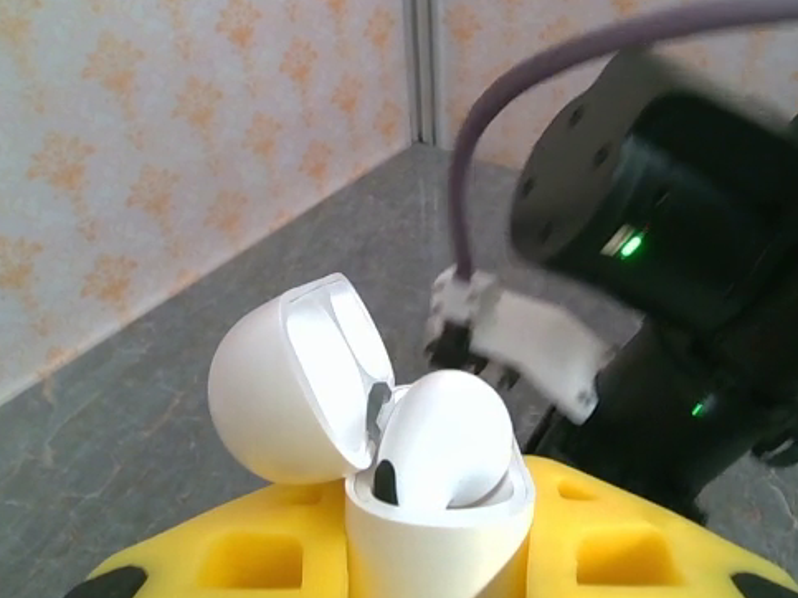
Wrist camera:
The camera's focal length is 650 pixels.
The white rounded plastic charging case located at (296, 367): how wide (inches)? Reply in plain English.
The real-world width of the white rounded plastic charging case located at (296, 367) is close to 0.8 inches.
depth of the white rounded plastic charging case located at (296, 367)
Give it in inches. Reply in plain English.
The white rounded plastic charging case located at (296, 367) appears at a camera distance of 2.5 inches.
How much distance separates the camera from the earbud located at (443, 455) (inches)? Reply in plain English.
From the lens, the earbud located at (443, 455) is about 2.7 inches away.
